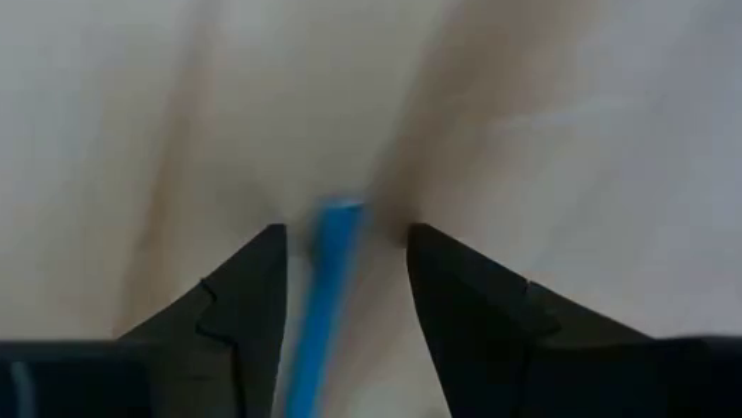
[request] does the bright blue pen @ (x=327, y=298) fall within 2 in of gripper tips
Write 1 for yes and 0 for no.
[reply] 1
